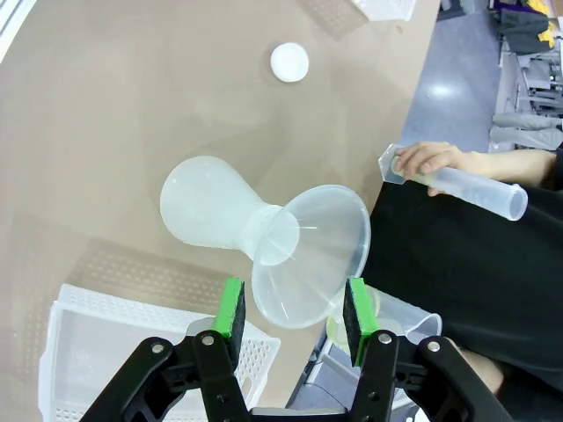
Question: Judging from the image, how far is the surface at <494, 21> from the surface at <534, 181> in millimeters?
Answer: 3531

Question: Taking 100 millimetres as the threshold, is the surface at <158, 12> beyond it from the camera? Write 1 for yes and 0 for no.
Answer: 1

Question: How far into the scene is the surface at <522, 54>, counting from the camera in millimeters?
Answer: 2363

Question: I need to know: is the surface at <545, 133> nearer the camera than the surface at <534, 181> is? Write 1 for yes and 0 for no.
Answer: 0

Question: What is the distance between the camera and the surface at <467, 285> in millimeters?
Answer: 439

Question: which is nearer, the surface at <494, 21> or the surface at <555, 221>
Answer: surface at <555, 221>

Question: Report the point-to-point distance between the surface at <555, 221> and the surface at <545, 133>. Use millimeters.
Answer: 2886

